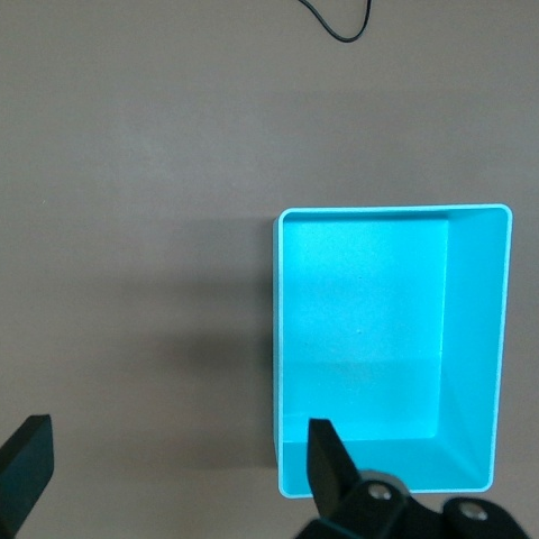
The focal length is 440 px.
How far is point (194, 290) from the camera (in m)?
0.550
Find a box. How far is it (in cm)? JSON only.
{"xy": [391, 294], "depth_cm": 55.3}
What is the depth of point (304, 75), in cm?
52.1
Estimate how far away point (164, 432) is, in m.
0.572
